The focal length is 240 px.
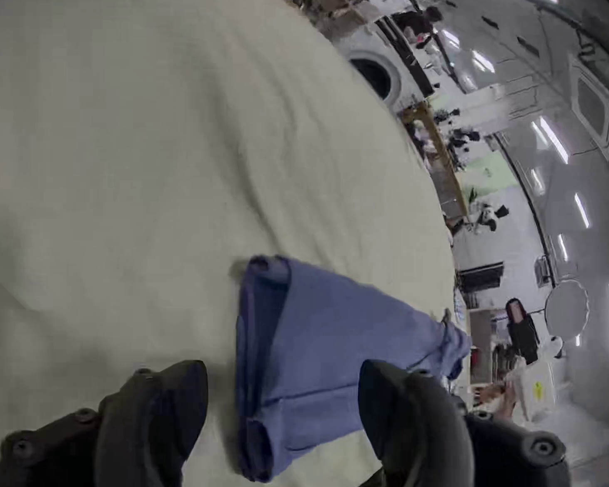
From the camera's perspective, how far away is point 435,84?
4976mm

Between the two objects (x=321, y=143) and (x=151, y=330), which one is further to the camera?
(x=321, y=143)

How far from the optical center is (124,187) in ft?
0.316

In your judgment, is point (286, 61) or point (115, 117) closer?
point (115, 117)

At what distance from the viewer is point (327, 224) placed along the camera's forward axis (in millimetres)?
231

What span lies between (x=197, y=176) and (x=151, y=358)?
0.349 ft

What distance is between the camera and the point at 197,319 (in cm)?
11.2

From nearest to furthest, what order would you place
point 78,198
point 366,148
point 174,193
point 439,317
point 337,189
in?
1. point 78,198
2. point 174,193
3. point 337,189
4. point 366,148
5. point 439,317

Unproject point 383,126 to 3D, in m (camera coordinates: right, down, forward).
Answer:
(0.230, -0.335, 0.611)

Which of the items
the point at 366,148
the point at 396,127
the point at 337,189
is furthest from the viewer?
the point at 396,127

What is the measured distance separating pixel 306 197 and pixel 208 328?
14.3 cm

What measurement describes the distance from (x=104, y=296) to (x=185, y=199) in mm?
69

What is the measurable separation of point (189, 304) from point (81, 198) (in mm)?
79

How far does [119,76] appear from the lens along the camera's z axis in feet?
0.320

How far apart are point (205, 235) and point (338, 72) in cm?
55.9

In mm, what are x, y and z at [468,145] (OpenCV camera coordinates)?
(3018, -1801, 3485)

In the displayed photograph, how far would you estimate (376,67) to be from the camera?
1.061 metres

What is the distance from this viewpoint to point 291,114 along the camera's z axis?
240 millimetres

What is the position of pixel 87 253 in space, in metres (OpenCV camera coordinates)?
(-0.097, 0.003, 0.077)

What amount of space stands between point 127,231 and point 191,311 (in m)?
0.053

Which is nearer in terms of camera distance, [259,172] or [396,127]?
[259,172]

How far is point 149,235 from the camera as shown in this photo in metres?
0.103

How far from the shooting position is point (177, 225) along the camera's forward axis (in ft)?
0.381
